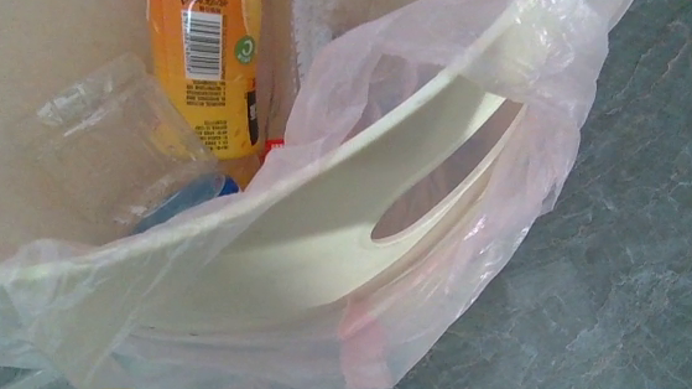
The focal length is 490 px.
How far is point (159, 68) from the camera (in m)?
0.253
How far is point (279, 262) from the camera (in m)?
0.109
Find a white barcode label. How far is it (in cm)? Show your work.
Position in the image: (201, 26)
Endpoints: (203, 13), (203, 79)
Span in pixels = 79 - 13 = 66 px
True span: about 3.3 cm
Depth = focal length * true span / span in pixels = 490 * 3.3 / 66 = 24.5 cm
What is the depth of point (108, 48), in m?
0.261
